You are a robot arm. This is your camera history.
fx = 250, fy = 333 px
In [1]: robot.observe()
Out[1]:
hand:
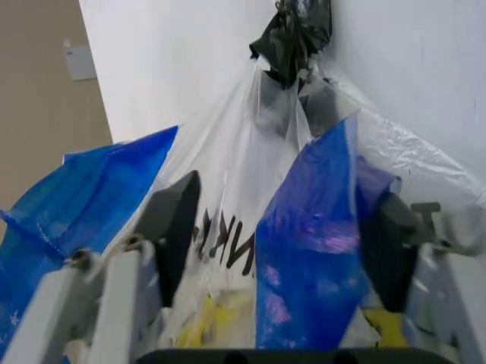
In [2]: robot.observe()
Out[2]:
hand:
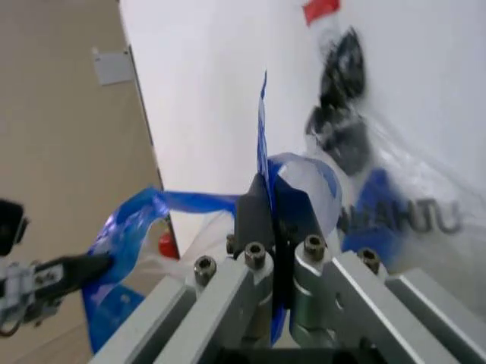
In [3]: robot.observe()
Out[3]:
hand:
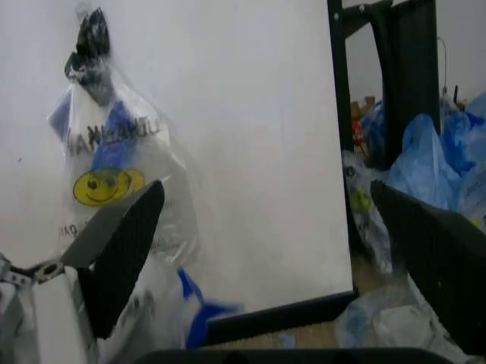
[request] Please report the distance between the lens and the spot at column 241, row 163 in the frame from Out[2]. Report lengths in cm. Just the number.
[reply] 57.4
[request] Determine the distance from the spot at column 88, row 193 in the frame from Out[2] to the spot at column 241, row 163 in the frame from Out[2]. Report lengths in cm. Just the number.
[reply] 178.8
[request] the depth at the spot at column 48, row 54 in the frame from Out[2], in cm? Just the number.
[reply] 184.5
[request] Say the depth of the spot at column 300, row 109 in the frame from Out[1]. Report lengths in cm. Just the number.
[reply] 24.0
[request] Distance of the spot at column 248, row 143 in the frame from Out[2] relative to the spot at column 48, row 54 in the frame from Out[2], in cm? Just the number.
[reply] 207.6
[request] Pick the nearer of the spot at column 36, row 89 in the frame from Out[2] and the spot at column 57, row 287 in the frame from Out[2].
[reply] spot at column 57, row 287 in the frame from Out[2]
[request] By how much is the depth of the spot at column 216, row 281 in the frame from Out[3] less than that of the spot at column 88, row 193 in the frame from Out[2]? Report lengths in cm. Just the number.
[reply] 132.4
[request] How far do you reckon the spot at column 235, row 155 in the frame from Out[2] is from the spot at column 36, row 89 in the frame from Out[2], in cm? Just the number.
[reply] 196.1
